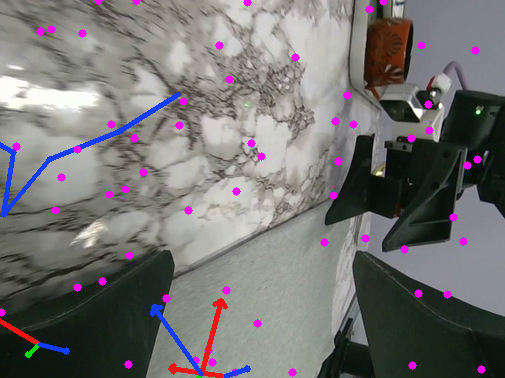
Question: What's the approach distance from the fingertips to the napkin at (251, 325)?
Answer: Roughly 2.0 cm.

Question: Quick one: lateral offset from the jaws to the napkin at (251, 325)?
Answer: 0.8 cm left.

